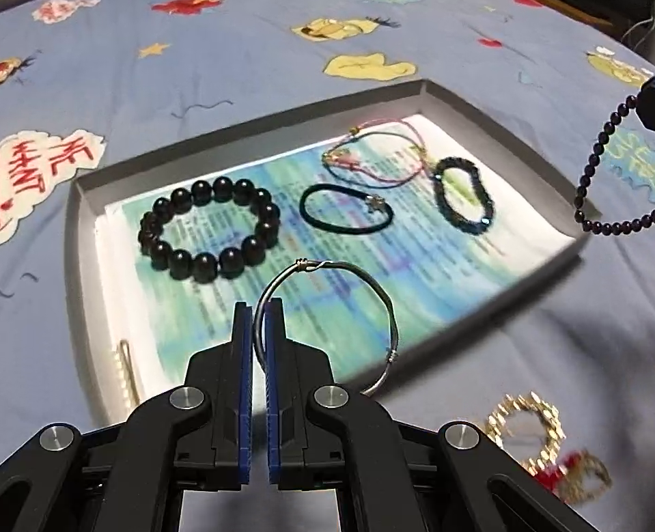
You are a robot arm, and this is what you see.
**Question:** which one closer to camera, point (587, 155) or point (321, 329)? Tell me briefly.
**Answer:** That would be point (321, 329).

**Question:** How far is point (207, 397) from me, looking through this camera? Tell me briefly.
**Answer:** Approximately 8.1cm.

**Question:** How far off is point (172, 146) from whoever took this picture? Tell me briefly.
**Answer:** Roughly 25.8cm.

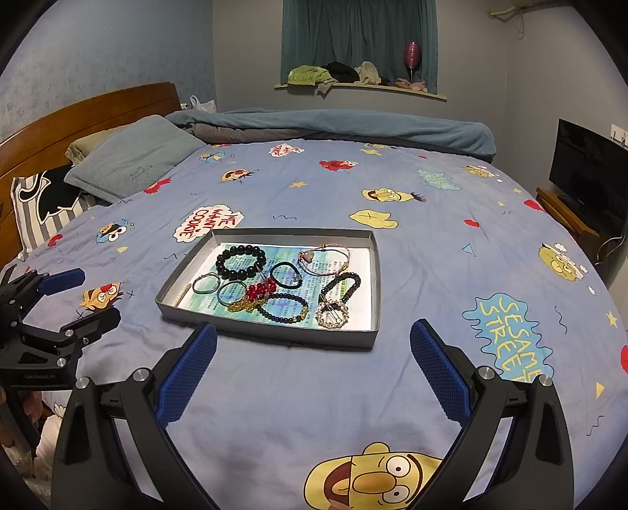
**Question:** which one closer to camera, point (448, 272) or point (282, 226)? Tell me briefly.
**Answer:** That would be point (448, 272).

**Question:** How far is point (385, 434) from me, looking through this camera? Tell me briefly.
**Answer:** Approximately 16.8cm.

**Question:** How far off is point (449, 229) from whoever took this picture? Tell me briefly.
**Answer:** Roughly 43.1cm.

